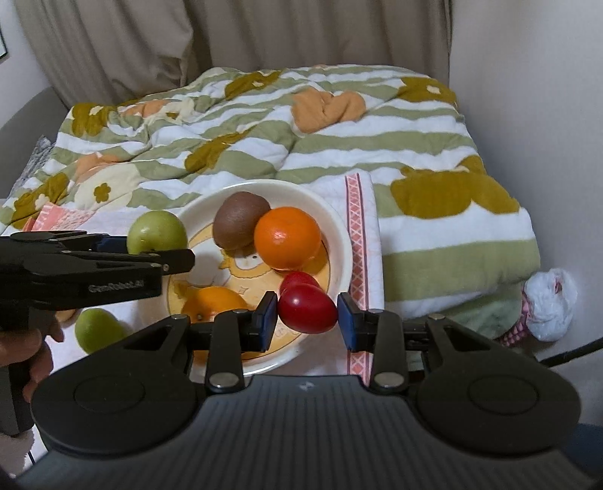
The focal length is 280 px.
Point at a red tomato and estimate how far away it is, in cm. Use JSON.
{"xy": [308, 312], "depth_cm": 13.3}
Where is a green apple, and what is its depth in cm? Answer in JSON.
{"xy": [155, 236], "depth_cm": 19.6}
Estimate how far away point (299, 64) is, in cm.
116.0
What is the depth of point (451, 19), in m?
0.75
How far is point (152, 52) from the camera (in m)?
0.99
